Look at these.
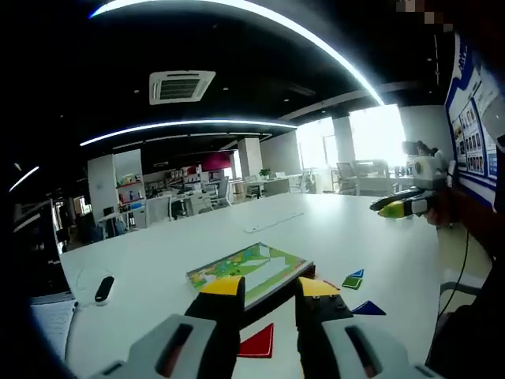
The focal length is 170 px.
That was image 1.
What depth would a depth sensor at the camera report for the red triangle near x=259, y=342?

Its depth is about 163 mm.

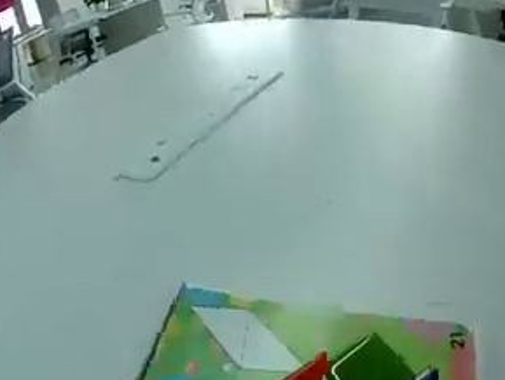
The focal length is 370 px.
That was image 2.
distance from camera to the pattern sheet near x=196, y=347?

About 170 mm from the camera.

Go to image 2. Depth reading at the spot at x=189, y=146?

Somewhere near 395 mm.

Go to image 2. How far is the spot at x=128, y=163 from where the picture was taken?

Roughly 389 mm from the viewpoint.

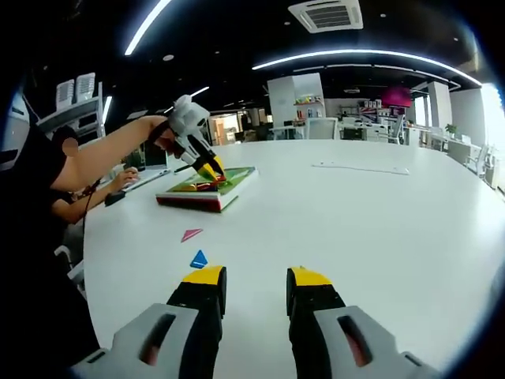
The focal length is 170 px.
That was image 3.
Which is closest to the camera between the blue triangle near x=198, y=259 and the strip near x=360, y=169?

It looks like the blue triangle is nearer.

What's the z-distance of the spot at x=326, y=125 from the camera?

The camera is 1875 mm from the spot at x=326, y=125.

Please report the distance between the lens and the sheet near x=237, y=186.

Roughly 347 mm from the viewpoint.

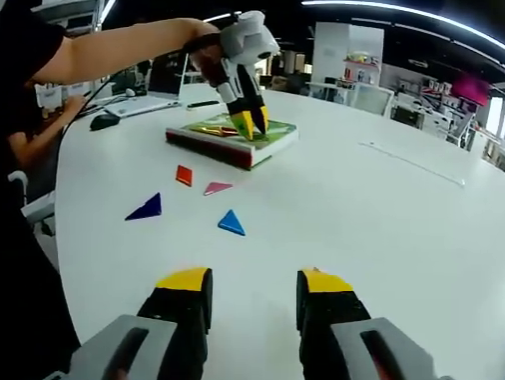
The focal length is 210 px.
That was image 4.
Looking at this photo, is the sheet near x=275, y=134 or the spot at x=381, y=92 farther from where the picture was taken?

The spot at x=381, y=92 sits farther back.

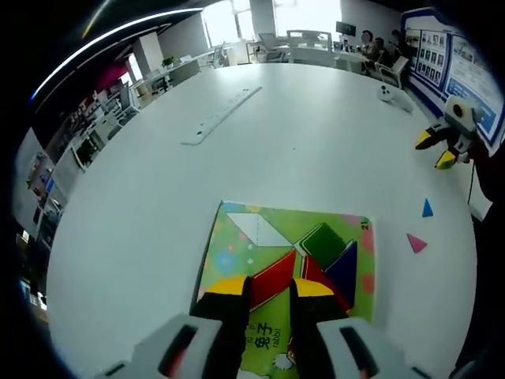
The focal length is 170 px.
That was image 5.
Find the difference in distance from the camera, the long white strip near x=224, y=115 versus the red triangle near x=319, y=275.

Estimated 210 mm.

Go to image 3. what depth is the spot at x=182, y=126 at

It's about 319 mm away.

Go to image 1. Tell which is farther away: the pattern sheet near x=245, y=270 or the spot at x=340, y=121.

The spot at x=340, y=121 is the more distant one.

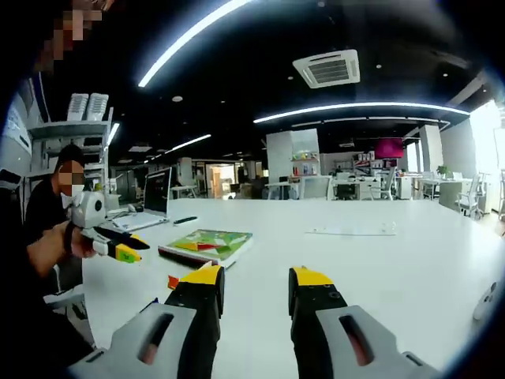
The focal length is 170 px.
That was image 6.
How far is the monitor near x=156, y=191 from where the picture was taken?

Maybe 846 mm.

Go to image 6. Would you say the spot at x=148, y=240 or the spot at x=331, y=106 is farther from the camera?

The spot at x=331, y=106 is more distant.

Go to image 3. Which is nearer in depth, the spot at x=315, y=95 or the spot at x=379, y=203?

That would be the spot at x=379, y=203.

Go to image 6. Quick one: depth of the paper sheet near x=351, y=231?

453 mm from the camera.

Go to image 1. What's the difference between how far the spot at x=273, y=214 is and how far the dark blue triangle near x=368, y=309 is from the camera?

Depth difference is 616 mm.

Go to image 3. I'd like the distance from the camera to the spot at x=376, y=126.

About 2225 mm from the camera.

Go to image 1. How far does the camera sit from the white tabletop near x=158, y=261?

It's about 417 mm away.

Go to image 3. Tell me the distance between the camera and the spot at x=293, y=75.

It's roughly 4201 mm from the lens.

